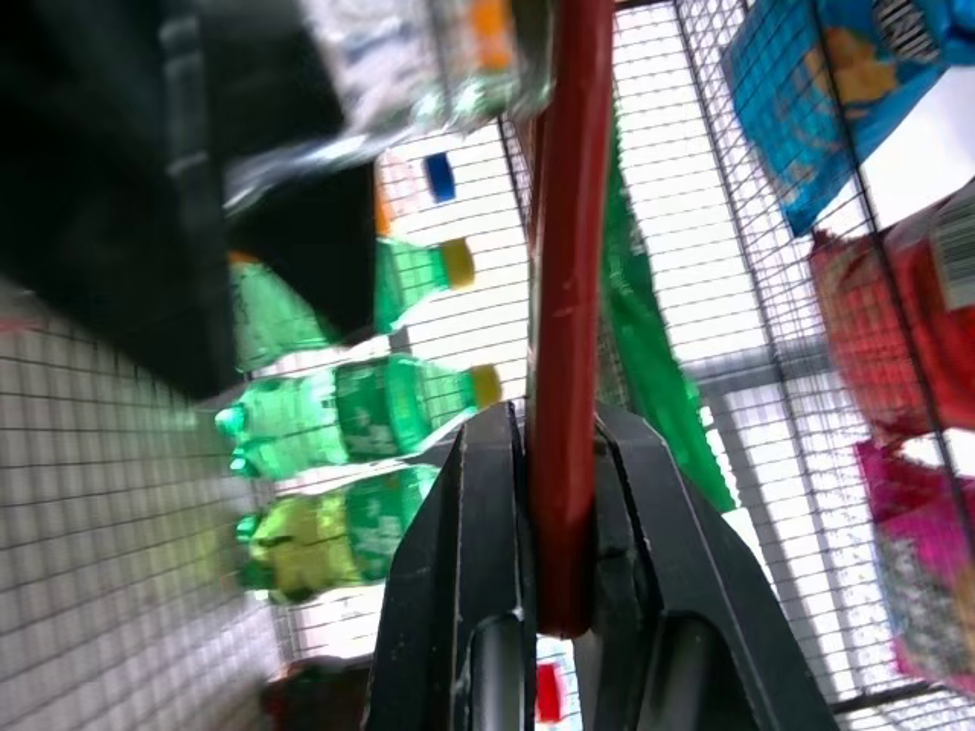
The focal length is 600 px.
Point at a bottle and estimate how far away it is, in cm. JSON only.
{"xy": [313, 544], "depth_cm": 30.8}
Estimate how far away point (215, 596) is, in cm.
28.4
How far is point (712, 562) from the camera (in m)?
0.063
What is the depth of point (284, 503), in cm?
33.1
